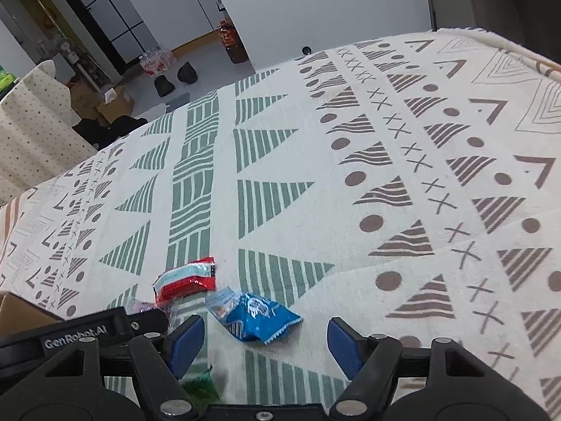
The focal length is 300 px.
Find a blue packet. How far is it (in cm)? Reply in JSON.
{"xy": [256, 316], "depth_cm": 17.9}
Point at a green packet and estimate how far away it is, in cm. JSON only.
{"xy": [200, 390], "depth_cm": 16.8}
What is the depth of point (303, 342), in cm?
18.7
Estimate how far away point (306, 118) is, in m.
0.30
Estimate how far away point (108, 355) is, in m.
0.08
